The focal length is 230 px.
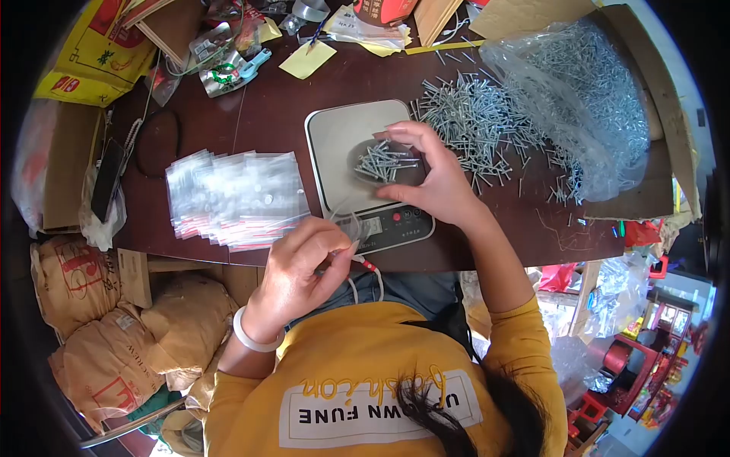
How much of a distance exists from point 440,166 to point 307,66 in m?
0.27

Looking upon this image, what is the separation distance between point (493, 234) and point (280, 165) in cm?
29.5

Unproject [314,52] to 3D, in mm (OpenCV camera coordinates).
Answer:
(-83, -286, 300)

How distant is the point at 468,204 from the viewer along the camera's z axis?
237mm

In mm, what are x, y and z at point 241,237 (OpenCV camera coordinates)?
(-177, 14, 302)

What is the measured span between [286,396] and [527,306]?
332 millimetres

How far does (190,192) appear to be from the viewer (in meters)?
0.29

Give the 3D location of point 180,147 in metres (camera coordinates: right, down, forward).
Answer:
(-0.308, -0.133, 0.283)

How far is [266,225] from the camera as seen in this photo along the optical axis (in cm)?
30.8

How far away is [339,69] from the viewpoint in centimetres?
30.9

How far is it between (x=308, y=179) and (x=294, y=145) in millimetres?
55

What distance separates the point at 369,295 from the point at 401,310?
0.06 m

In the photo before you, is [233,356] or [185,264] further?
[185,264]

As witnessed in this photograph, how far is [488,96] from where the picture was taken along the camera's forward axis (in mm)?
323

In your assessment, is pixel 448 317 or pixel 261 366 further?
pixel 448 317

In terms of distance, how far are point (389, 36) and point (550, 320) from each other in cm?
136.5

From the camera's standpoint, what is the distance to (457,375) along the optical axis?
0.20 meters

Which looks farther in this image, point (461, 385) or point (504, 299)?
point (504, 299)

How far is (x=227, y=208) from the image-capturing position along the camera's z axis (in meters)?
0.30

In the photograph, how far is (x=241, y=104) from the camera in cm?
29.6

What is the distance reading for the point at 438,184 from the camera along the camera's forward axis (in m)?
0.23

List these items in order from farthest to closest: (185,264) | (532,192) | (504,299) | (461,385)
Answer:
(185,264)
(532,192)
(504,299)
(461,385)

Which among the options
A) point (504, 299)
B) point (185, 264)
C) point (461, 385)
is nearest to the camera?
point (461, 385)
